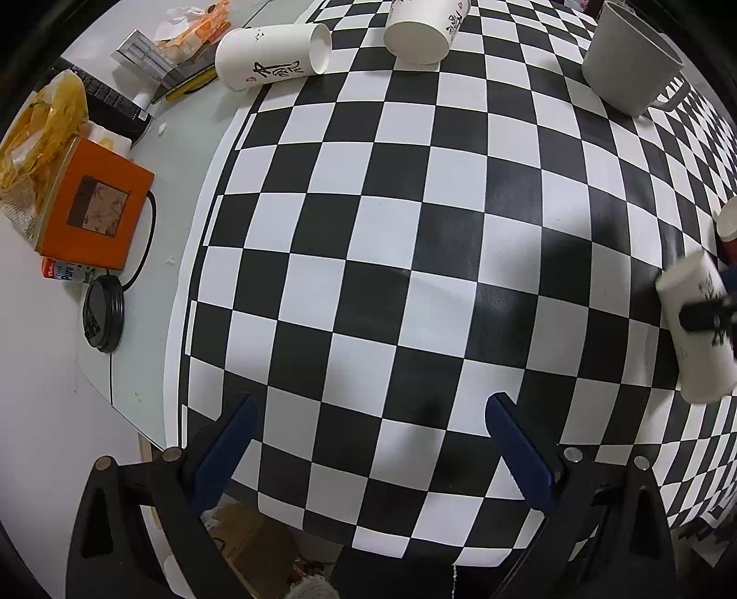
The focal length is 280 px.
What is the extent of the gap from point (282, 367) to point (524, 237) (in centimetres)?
17.6

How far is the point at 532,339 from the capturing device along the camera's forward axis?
149mm

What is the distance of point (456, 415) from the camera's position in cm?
15.5

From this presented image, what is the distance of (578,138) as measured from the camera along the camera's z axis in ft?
0.475

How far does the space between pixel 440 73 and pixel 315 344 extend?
240 mm

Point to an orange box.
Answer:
(94, 202)

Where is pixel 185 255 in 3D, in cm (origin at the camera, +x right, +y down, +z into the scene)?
(-15.9, -4.8, 20.3)

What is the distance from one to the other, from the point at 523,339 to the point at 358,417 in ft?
0.362

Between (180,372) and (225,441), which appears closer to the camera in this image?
(225,441)

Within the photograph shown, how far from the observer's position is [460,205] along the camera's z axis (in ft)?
0.531

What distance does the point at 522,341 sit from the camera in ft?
0.493

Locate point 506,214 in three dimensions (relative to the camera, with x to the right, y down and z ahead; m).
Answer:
(0.086, -0.062, 0.156)

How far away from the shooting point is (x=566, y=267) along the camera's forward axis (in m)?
0.146

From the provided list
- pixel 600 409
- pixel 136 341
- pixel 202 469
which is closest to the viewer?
pixel 202 469

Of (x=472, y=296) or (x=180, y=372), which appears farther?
(x=180, y=372)

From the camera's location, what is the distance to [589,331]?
0.141 meters

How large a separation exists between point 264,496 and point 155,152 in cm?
39.6

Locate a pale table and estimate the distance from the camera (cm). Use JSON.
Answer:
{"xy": [184, 152], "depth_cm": 22.2}

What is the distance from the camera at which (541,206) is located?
15.1 centimetres
